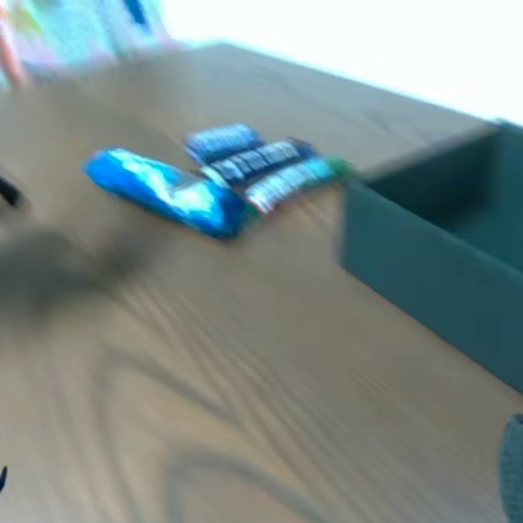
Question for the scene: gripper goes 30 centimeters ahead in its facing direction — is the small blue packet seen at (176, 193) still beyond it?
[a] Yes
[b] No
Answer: a
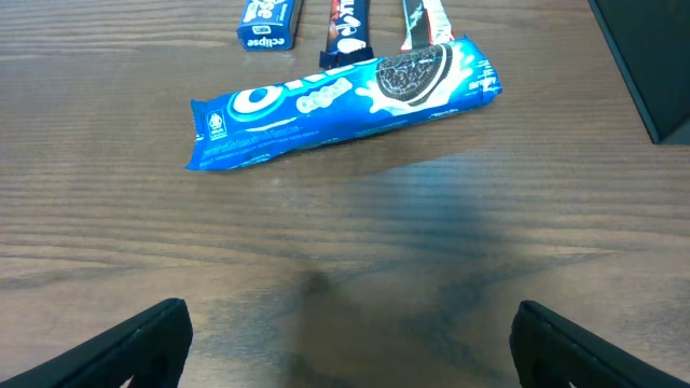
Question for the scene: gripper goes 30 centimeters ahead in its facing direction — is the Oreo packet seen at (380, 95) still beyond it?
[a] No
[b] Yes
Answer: a
